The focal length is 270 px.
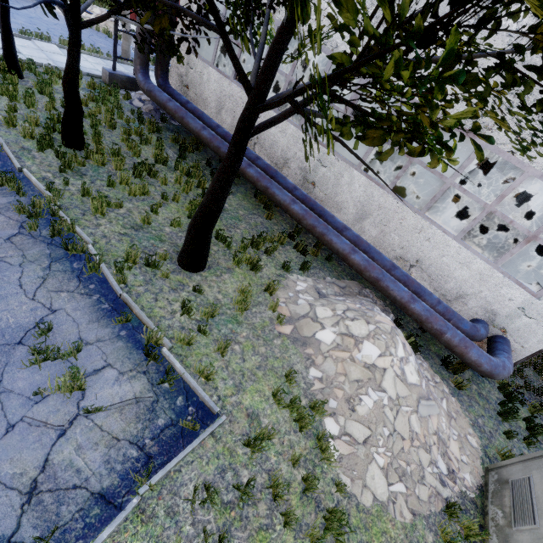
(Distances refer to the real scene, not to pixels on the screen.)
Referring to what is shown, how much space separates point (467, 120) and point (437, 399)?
7.52 meters

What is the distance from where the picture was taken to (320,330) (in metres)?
6.69

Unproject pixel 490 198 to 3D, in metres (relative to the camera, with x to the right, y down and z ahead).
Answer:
(12.69, -4.20, 15.71)

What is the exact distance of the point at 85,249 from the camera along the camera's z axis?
19.0 feet

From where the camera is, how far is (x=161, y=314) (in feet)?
18.3

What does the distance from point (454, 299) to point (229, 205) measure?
829cm

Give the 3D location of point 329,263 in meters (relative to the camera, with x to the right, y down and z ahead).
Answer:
(2.09, -0.29, 9.76)

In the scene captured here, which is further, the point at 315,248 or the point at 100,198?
the point at 315,248

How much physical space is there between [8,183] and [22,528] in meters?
6.62

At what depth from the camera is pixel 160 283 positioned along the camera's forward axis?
20.0 feet

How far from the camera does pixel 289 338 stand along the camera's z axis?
21.4 ft

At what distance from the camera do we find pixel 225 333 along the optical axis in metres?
5.89

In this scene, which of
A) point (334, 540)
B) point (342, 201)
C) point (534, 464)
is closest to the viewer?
point (334, 540)

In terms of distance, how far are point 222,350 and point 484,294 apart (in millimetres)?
8270

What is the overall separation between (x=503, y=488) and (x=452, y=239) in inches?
246

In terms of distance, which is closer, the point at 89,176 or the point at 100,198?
the point at 100,198

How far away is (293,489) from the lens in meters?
4.39

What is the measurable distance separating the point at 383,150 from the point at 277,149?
5.80m

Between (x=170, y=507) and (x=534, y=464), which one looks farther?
(x=534, y=464)

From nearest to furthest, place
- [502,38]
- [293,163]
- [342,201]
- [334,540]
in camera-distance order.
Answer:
[334,540], [502,38], [342,201], [293,163]

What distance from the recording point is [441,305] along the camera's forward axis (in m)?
8.30

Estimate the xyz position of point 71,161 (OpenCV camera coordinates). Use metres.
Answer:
(-5.38, -2.96, 7.31)

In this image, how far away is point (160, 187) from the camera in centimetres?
873
